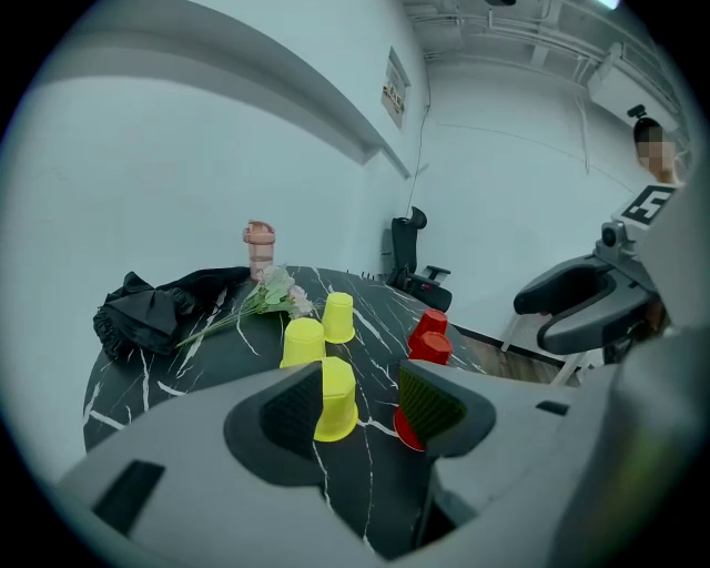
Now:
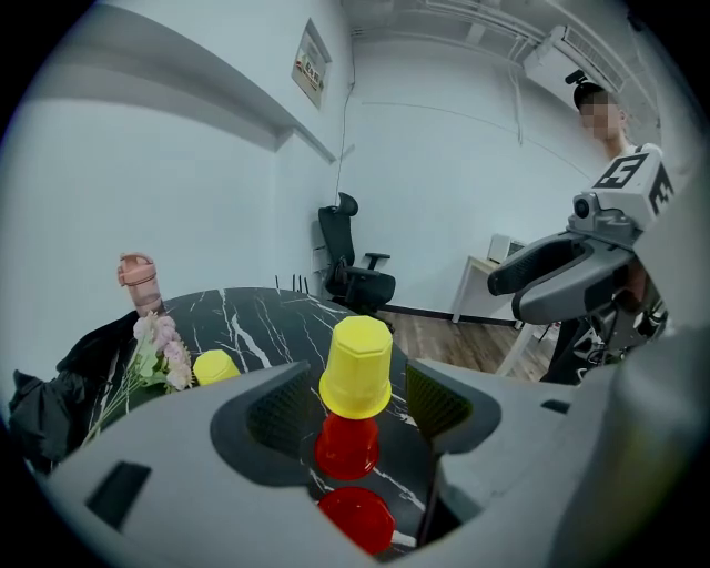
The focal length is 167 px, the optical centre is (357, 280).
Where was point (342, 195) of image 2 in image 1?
[414, 209]
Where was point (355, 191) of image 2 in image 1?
[426, 207]
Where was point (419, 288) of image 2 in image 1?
[474, 309]
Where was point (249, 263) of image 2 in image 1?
[330, 255]
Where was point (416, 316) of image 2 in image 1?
[466, 337]
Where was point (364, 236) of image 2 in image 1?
[430, 250]
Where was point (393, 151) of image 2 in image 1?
[464, 172]
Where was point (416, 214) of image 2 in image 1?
[481, 235]
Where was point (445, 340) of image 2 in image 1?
[490, 365]
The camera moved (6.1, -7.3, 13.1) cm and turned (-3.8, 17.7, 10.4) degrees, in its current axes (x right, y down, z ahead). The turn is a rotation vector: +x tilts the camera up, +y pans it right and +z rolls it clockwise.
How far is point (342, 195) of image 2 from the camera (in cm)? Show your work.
In image 1: (414, 209)
Lens distortion: small
Corrected for the turn = (414, 209) rotated by (3.8, -17.7, -10.4) degrees = (347, 194)
Shift in x = 347 − 342 = 5 px, too small to triangulate
Depth ≈ 116.3 cm
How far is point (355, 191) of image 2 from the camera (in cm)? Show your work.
In image 1: (426, 207)
Lens distortion: small
Corrected for the turn = (426, 207) rotated by (3.8, -17.7, -10.4) degrees = (358, 192)
Shift in x = 358 − 355 = 3 px, too small to triangulate
Depth ≈ 143.1 cm
